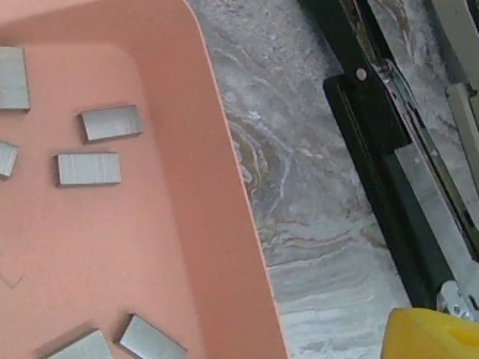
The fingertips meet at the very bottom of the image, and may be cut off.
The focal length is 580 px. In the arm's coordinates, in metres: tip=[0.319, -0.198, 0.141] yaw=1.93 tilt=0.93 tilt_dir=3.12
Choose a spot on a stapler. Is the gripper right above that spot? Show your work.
Stapler: pixel (373, 127)
Spot straight below the gripper: (10, 352)
Error right in the image ~ 0.169 m
Error up in the image ~ 0.108 m
Image right, in the arm's axes = (cos(yaw), sin(yaw)) = (cos(1.93), sin(1.93)) = (-0.352, 0.936)
Image up, in the arm's axes = (-sin(yaw), cos(yaw)) = (-0.936, -0.352)
Move = error right * image right + error up * image up = 0.169 * (-0.352, 0.936) + 0.108 * (-0.936, -0.352) = (-0.161, 0.120) m
Goal = tip + move = (0.319, -0.198) + (-0.161, 0.120) = (0.158, -0.078) m
Distance to move = sqrt((-0.161)**2 + 0.120**2) = 0.201 m
Lined up (within 0.02 m)? 0.201 >= 0.02, so no
